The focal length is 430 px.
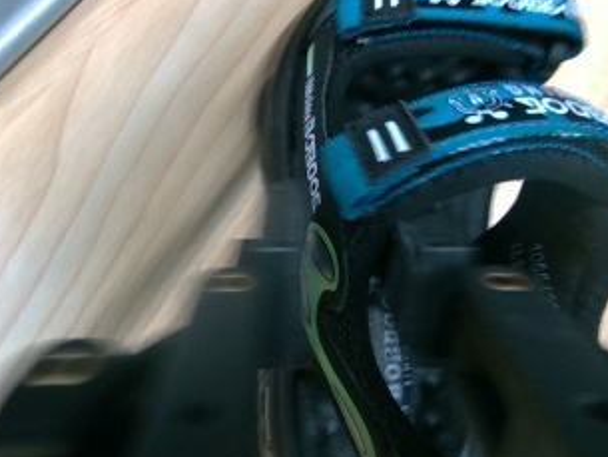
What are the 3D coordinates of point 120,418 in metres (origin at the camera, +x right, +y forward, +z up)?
(-0.027, 0.063, -0.028)

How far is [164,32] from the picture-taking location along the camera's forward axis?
0.158 m

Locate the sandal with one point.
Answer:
[489, 128]

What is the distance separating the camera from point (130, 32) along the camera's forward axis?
0.512 feet

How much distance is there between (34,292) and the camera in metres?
0.138

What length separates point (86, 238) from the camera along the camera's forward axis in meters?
0.143

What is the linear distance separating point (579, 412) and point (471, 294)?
0.026 meters

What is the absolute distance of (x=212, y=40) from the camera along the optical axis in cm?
16.0

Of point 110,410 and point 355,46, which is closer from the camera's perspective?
point 110,410

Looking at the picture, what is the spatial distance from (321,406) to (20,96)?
0.139 metres

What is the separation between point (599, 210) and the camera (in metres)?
0.098

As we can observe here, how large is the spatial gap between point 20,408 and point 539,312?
0.077m

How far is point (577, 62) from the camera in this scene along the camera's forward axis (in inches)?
7.22

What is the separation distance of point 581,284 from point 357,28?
81 mm

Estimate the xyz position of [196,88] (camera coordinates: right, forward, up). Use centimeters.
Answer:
(-3.9, 15.6, 5.0)

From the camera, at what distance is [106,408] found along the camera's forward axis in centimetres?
6.1

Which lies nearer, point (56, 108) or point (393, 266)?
point (393, 266)

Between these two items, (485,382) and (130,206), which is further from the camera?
(130,206)
